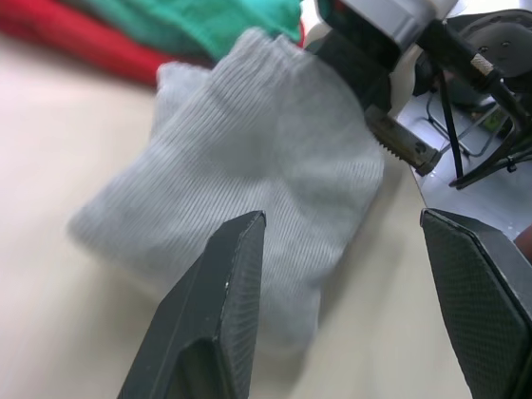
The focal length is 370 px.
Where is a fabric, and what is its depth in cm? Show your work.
Position in the image: (266, 134)
Opposite edges: (154, 126), (349, 240)
Apparent size = √((349 − 154)² + (240 − 126)²) = 226 px
Actual size ≈ 8.5 cm
Distance from the camera = focal length × actual size ÷ apparent size = 370 × 8.5 ÷ 226 = 13.9 cm
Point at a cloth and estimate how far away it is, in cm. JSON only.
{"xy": [185, 9], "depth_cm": 22.5}
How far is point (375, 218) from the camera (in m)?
0.204
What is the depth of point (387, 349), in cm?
14.9
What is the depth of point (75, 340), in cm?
11.2
